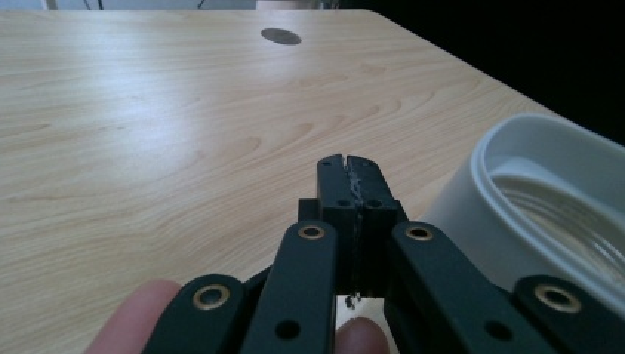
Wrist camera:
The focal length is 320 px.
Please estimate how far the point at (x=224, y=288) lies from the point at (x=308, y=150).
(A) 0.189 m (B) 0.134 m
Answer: A
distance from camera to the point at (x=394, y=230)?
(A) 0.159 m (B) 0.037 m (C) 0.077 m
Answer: C
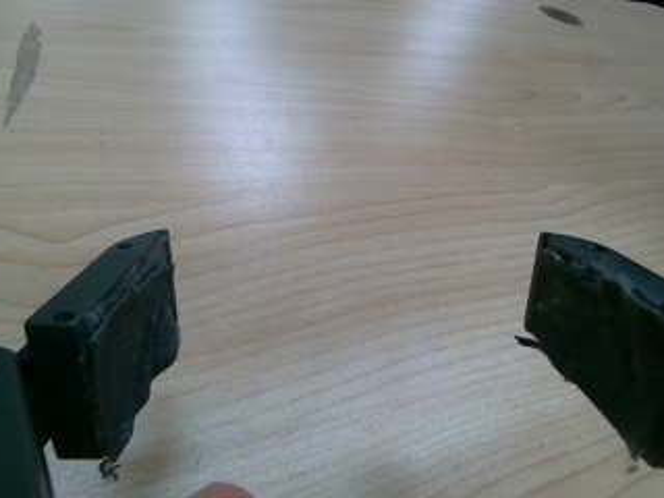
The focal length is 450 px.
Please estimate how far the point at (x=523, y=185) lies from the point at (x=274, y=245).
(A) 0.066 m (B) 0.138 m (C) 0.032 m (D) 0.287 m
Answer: B
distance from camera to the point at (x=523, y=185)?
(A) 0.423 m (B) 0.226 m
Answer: B
